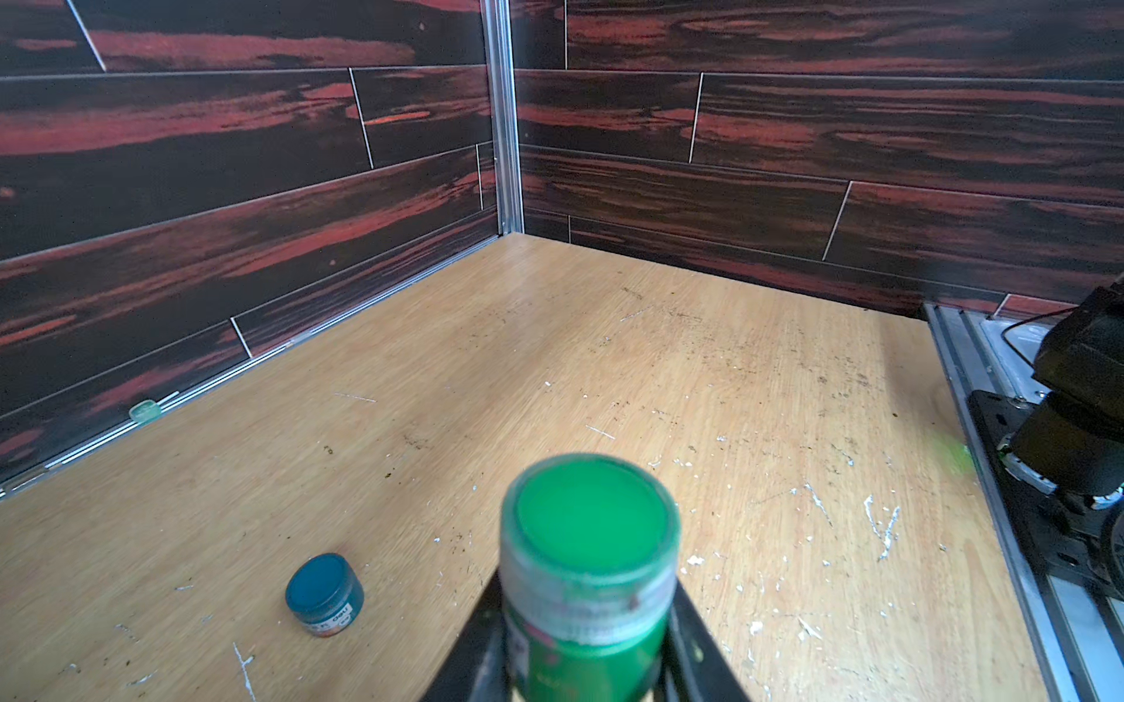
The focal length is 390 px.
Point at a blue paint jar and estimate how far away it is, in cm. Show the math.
Location: (325, 591)
Endpoints: (303, 565), (348, 624)
Span in pixels = √((348 − 303)² + (624 − 565)²) = 74 px
True span ≈ 4.3 cm
Depth = focal length × true span ÷ span in pixels = 390 × 4.3 ÷ 74 = 22.7 cm
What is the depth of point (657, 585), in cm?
6.3
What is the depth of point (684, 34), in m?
0.547
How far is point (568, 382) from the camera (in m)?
0.427
